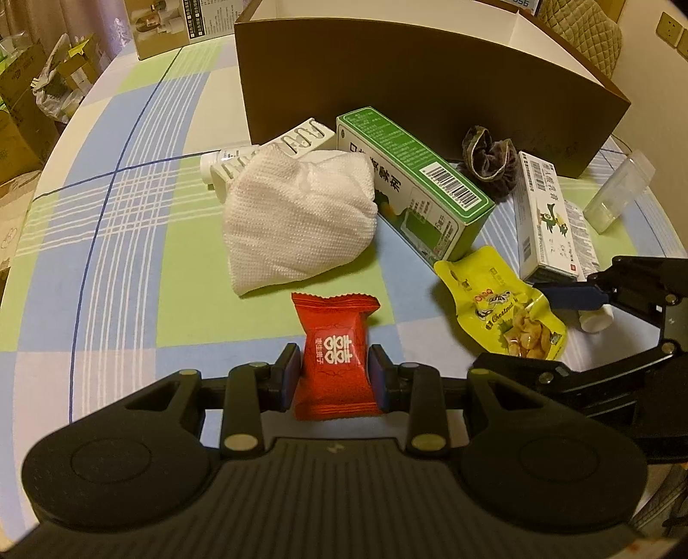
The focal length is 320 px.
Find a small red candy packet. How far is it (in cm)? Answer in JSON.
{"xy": [333, 387], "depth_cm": 14.4}
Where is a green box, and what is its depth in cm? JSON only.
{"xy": [431, 204], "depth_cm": 17.4}
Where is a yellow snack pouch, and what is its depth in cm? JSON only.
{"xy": [500, 311], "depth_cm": 17.7}
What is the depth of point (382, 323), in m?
0.188
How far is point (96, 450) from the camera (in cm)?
4.6
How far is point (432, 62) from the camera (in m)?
0.176
